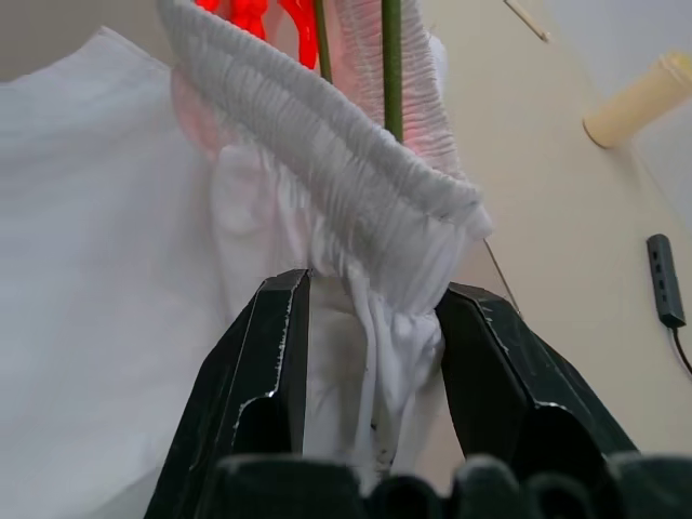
(1) nearer the camera? point <235, 399> or point <368, 237>
A) point <368, 237>
B) point <235, 399>
Solution: B
(2) How far is point <581, 137> beyond point <309, 264> as seen from the camera?
A) 0.467 m
B) 0.323 m
Solution: A
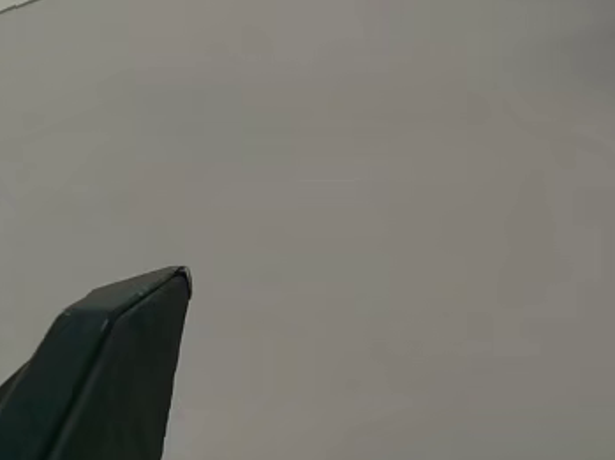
(3) nearer the camera? point <385, 355> or point <30, 36>
A) point <30, 36>
B) point <385, 355>
Solution: B
(4) How far is point <32, 94> beyond point <101, 363> as seen from the camera?
A) 0.188 m
B) 0.280 m
C) 0.085 m
D) 0.127 m
Solution: A
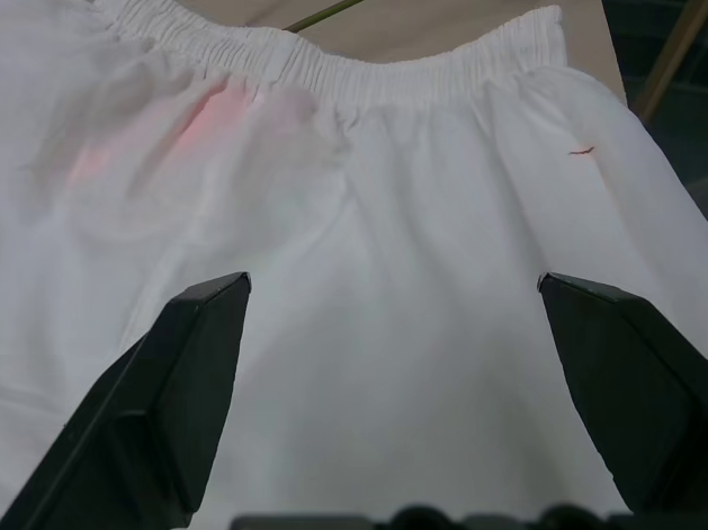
(5) nearer the camera? point <379, 475> or point <71, 88>
A) point <379, 475>
B) point <71, 88>
Solution: A
